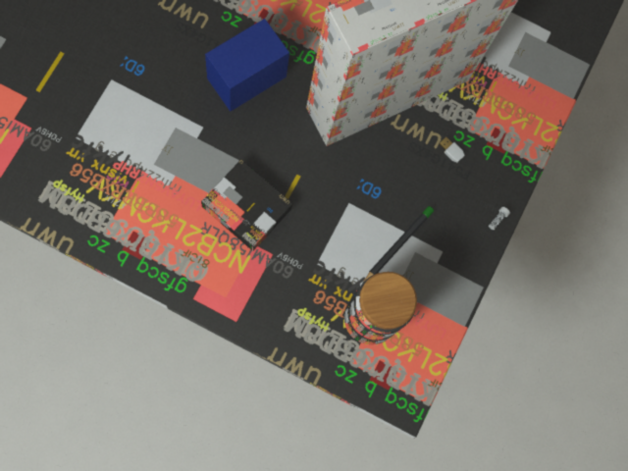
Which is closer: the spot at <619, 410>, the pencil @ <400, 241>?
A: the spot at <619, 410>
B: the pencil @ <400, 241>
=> B
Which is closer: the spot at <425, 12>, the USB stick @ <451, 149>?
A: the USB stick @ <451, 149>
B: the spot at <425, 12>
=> B
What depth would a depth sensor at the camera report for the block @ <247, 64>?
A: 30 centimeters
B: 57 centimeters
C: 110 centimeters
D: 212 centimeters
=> C
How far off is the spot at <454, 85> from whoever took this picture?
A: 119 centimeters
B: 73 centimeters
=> A
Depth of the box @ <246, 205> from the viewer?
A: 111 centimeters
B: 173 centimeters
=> A
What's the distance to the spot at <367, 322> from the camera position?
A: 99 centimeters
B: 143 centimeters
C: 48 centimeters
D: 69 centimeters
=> A
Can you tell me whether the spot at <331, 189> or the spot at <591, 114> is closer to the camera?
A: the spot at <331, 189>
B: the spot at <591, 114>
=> A
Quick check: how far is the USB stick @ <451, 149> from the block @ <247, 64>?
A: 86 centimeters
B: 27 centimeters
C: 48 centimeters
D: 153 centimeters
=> B
